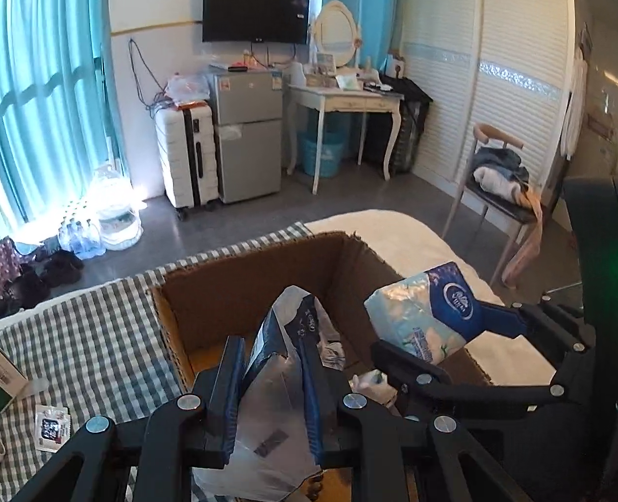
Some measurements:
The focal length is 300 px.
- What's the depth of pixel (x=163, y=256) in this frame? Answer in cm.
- approx. 134.0 cm
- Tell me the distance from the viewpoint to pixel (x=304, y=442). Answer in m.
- approx. 0.102 m
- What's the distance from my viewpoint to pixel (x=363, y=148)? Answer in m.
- approx. 2.384 m
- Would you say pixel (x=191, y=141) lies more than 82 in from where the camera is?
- no
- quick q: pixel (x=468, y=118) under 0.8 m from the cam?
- no
